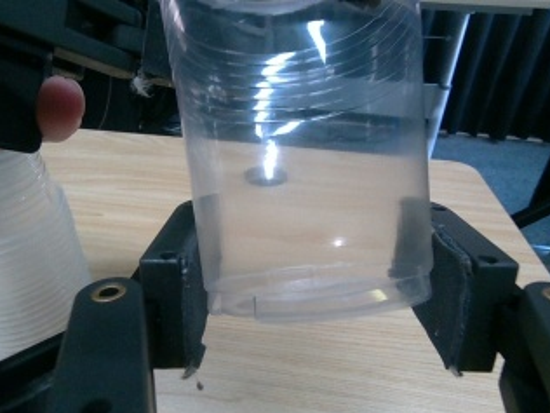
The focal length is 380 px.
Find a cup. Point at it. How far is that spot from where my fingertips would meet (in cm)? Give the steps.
Where the fingertips would meet: pixel (300, 230), depth ≈ 11.2 cm
Cup: pixel (298, 166), depth ≈ 7.2 cm
Forward = object depth - fingertip depth = 7.2 - 11.2 = -4.0 cm
Right of the fingertips ≈ -0.4 cm
Down from the fingertips ≈ -1.5 cm
Straight-line distance = sqrt(forward^2 + right^2 + down^2) = sqrt((-4.0)^2 + (-0.4)^2 + (-1.5)^2) = 4.3 cm
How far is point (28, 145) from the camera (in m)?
0.10
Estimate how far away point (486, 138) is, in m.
2.12
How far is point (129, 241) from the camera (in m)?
0.32
